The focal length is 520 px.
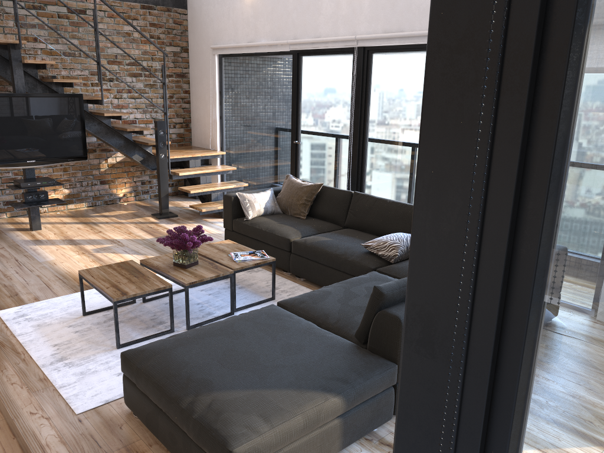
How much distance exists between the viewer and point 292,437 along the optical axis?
2.15 m

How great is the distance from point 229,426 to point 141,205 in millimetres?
5695

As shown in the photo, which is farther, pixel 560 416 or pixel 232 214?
pixel 232 214

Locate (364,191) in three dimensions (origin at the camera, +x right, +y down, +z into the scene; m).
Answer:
(0.67, -0.46, 5.63)

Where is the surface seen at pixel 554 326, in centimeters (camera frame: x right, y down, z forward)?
(30, 11, 62)

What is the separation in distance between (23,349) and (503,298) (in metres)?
3.44

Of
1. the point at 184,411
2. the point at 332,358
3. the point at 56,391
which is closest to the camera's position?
the point at 184,411

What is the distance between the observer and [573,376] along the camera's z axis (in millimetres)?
610

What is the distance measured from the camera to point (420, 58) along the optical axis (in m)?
4.84

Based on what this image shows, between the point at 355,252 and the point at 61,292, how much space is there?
7.92 feet

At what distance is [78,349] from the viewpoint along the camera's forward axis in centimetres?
334

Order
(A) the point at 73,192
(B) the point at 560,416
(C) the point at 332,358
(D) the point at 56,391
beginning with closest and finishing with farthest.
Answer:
(B) the point at 560,416 < (C) the point at 332,358 < (D) the point at 56,391 < (A) the point at 73,192

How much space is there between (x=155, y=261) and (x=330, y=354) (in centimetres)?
187

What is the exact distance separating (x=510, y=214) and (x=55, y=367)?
3.16m

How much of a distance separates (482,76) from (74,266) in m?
4.85

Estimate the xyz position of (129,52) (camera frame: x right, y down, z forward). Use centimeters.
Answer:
(-200, -211, 606)

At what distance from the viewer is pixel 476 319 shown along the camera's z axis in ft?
2.14

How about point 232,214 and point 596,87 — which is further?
point 232,214

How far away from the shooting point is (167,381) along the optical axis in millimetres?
2373

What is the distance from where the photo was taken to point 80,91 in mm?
6712

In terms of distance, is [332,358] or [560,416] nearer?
[560,416]

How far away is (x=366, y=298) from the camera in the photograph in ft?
10.8

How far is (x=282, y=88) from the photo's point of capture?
6314mm
